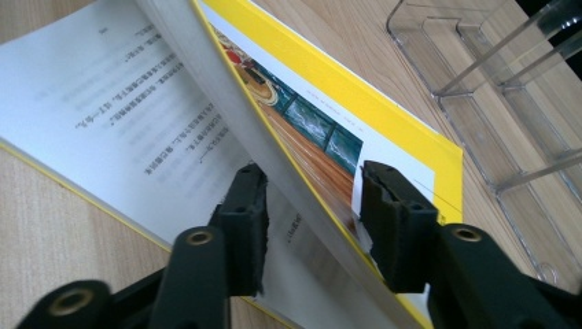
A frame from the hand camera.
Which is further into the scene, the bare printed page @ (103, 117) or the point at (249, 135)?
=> The more distant is the bare printed page @ (103, 117).
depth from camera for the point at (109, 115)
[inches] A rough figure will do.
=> That's 5 in.
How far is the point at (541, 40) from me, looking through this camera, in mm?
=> Maybe 184 mm.
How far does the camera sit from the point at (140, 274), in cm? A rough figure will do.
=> Close to 12 cm.
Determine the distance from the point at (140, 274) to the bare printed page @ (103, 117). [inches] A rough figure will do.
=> Somewhere around 3 in.
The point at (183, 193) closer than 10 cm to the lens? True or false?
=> false
